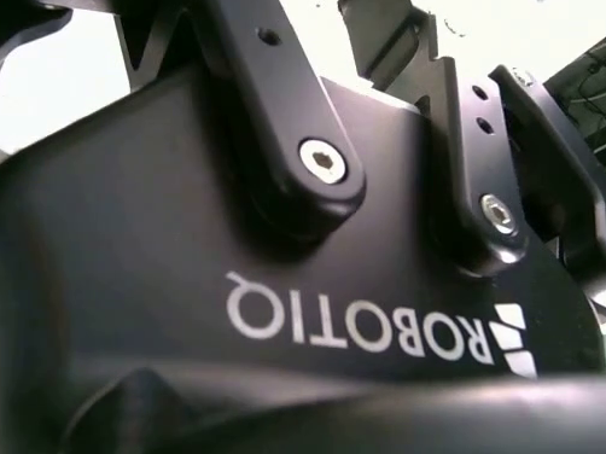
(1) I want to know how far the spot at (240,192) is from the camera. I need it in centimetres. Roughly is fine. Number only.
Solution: 7
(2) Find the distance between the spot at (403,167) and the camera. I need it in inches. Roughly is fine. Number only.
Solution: 4
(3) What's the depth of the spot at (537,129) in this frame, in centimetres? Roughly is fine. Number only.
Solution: 13
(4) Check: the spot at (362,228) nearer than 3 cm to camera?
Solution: no
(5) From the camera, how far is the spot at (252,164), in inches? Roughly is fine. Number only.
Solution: 3
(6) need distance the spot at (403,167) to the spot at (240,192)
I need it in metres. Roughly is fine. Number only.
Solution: 0.04
